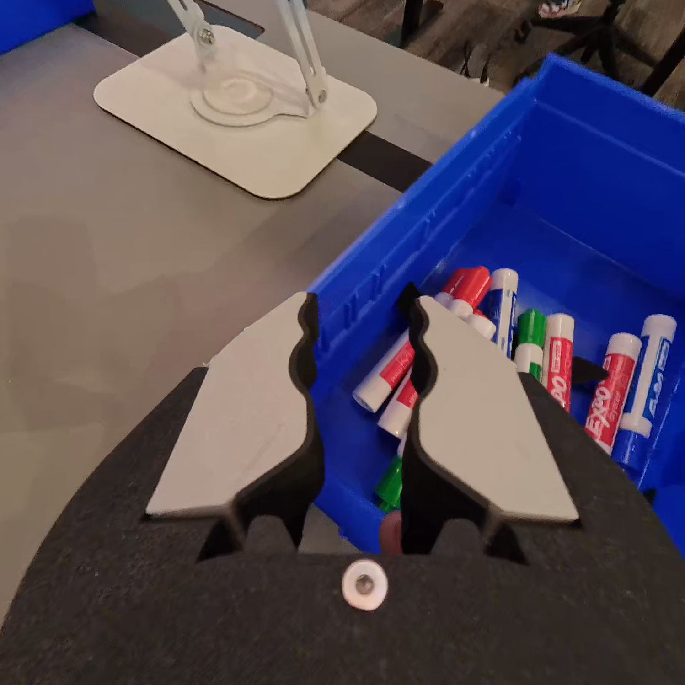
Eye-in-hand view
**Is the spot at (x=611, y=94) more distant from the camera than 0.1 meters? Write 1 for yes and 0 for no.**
1

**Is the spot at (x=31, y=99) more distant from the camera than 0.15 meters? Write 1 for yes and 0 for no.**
1

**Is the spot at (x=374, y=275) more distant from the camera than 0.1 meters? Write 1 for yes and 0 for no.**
1

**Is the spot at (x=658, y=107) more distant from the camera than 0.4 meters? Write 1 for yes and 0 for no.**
0

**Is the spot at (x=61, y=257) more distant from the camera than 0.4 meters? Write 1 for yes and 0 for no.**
0

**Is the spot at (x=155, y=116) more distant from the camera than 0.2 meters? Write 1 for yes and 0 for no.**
1

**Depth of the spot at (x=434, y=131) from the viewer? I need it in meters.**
Approx. 0.342 meters

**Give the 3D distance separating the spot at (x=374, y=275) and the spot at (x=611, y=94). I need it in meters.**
Approx. 0.194 meters

